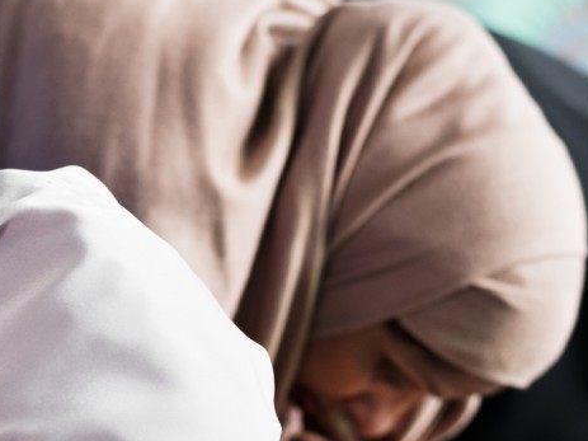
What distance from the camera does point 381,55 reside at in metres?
1.61

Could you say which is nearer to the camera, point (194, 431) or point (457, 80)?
point (194, 431)

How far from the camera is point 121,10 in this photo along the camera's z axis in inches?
61.6

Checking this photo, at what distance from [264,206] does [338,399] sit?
0.82ft

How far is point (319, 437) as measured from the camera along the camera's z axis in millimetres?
1698

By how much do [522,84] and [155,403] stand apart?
1.04 m

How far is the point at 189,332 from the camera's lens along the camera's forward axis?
39.6 inches

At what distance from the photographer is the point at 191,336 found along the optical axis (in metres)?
1.01

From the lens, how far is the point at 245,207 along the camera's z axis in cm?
152

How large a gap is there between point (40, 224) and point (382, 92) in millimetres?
623

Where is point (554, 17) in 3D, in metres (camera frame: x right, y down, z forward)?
(0.49, -0.38, 3.30)

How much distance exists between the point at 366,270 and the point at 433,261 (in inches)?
2.8

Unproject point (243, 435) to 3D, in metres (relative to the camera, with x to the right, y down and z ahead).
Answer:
(-0.03, 0.13, 1.01)

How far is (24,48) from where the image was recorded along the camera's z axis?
1566mm

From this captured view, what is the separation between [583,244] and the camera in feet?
5.23

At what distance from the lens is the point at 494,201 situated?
1.53m

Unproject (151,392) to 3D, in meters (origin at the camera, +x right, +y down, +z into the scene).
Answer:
(-0.08, 0.10, 0.98)

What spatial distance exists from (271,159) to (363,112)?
9 centimetres

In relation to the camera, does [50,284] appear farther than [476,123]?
No

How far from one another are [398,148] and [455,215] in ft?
0.27

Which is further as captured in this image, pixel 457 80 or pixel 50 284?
pixel 457 80
